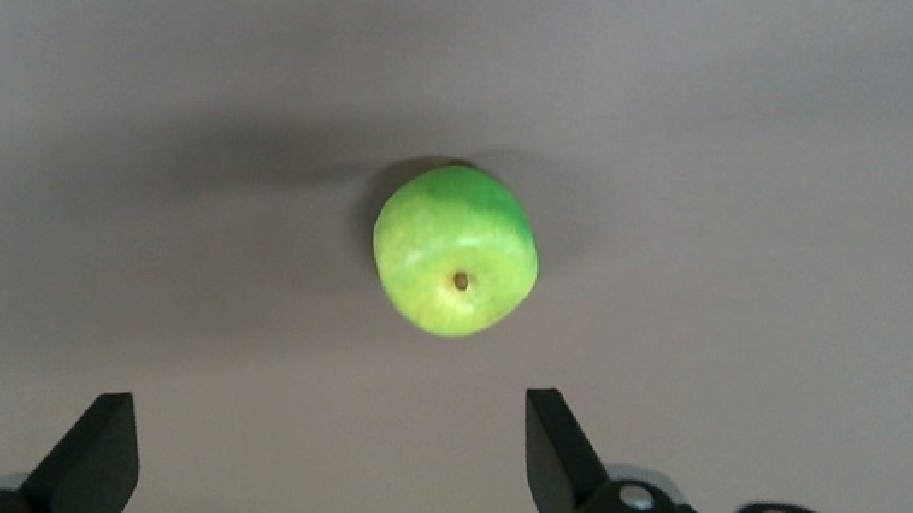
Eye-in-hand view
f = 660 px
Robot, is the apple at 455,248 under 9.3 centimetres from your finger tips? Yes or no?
No
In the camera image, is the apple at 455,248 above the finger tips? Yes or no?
Yes
